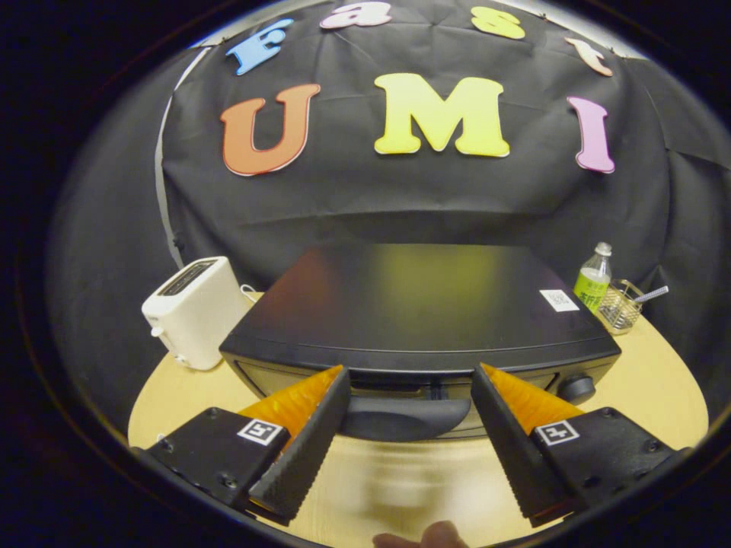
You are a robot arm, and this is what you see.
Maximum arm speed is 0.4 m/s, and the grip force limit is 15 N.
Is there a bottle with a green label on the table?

Yes, there is.

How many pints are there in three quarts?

There are six pints in three quarts.

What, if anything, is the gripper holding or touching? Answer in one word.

Handle

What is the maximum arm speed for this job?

The maximum arm speed is 0.4 m/s.

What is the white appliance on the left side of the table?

A toaster

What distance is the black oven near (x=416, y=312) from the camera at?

7.6 in

